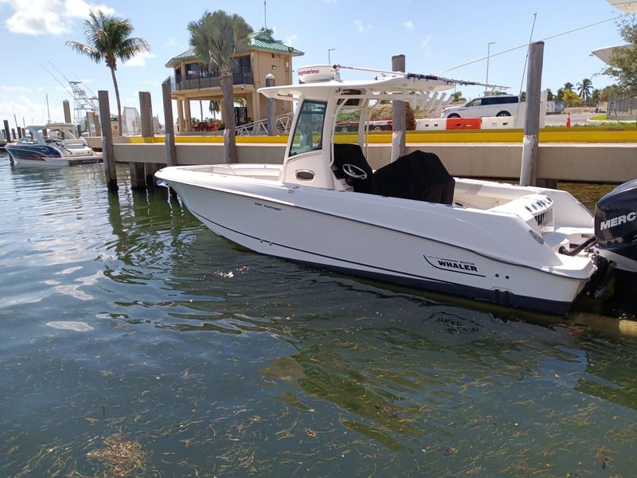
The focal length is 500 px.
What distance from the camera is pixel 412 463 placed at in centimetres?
278

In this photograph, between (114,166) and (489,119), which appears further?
(489,119)

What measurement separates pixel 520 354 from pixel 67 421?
11.0 ft

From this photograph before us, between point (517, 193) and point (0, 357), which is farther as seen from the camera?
point (517, 193)

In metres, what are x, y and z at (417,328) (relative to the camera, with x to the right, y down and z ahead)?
(0.90, 0.81, 4.50)

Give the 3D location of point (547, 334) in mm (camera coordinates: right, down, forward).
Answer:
(1983, 824, 4305)

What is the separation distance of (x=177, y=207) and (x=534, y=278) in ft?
28.8

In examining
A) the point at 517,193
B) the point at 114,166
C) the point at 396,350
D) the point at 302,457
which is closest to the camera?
the point at 302,457

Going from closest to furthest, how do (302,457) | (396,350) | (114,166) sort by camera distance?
1. (302,457)
2. (396,350)
3. (114,166)

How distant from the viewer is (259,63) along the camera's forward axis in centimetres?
3369

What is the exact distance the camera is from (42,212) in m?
11.3

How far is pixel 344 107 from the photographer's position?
611cm

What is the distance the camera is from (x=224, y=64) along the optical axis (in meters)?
32.7

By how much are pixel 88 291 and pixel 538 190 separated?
17.7 feet

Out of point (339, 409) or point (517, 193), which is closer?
point (339, 409)

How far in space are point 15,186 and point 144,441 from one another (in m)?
17.2

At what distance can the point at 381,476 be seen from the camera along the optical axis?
269cm

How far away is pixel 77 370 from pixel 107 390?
1.62ft

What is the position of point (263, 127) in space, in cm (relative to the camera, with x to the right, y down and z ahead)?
(-269, -541, 2419)

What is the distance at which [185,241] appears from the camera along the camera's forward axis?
7980 mm

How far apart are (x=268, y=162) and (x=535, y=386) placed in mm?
8046

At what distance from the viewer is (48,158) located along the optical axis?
24938 millimetres

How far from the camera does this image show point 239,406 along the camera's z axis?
11.0ft
